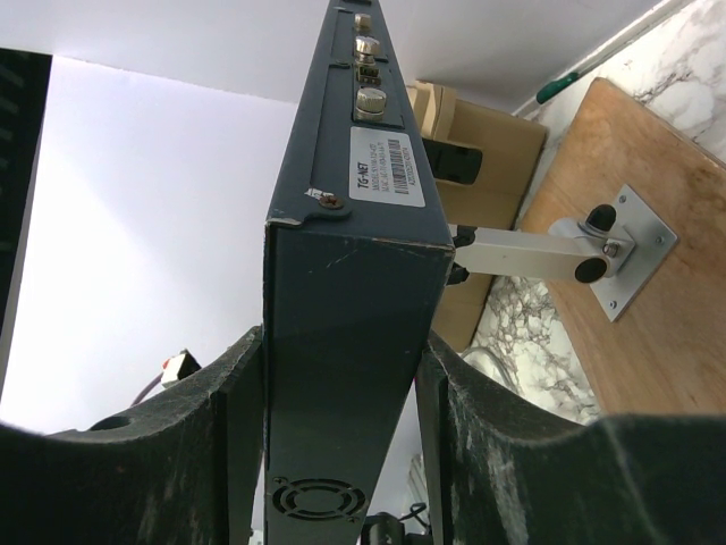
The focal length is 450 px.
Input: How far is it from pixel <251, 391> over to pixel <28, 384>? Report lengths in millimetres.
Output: 1094 millimetres
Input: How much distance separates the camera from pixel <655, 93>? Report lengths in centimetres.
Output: 44.0 centimetres
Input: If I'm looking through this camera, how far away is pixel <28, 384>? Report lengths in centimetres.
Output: 93.3 centimetres
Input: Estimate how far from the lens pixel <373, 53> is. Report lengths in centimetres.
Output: 21.0 centimetres
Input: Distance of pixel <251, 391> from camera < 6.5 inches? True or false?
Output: true
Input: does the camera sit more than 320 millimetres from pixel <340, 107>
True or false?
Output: false
